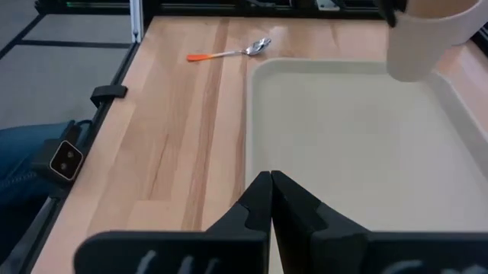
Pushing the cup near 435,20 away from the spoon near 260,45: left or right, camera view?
right
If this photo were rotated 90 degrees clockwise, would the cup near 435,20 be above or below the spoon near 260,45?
below
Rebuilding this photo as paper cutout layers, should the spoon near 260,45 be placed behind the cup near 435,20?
yes
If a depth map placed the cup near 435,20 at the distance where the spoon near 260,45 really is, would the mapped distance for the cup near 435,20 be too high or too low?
too high
